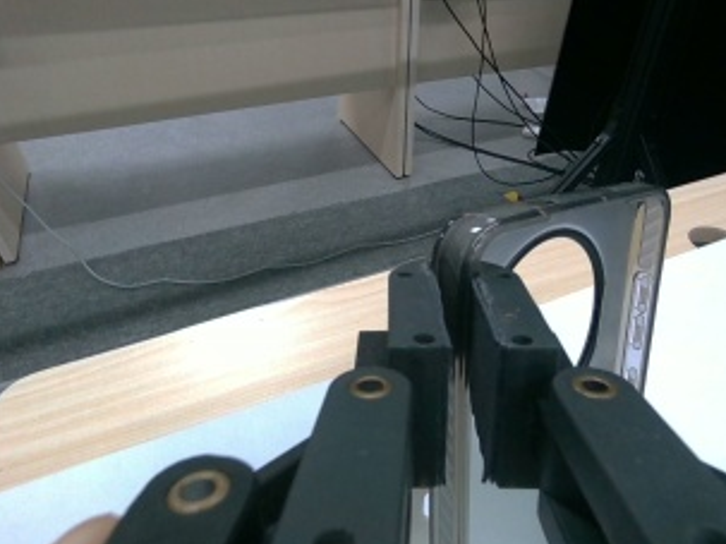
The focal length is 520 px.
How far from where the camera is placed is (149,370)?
342 millimetres

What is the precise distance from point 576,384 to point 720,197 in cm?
54.1

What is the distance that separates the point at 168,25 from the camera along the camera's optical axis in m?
1.29

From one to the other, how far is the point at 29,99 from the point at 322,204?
807 millimetres

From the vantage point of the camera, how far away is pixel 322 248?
5.009 feet

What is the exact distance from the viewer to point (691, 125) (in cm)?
124.3

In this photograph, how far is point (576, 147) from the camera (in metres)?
1.51

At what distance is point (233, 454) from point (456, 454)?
0.606ft

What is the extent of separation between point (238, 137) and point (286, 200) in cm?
54.8

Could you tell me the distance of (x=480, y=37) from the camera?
61.17 inches

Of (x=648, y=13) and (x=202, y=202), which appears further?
(x=202, y=202)

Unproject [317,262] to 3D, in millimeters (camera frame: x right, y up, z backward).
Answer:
(-124, 27, -1477)

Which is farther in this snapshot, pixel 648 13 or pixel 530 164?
pixel 530 164

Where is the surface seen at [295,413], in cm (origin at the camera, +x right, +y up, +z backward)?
(-3.6, -7.7, -28.7)

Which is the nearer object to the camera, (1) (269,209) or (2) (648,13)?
(2) (648,13)

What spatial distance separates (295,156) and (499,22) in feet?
2.81

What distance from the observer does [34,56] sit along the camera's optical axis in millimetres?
1242

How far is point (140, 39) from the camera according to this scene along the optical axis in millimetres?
1291

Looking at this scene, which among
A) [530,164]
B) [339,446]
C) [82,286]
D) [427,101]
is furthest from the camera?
[427,101]

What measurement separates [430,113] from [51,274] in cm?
152.3

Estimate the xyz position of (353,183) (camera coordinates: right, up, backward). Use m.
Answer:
(-0.029, 0.308, -1.806)

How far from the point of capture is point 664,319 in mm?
332

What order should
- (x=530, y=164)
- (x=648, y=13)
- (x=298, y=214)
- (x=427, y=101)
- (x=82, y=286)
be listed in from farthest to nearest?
(x=427, y=101) → (x=530, y=164) → (x=298, y=214) → (x=82, y=286) → (x=648, y=13)
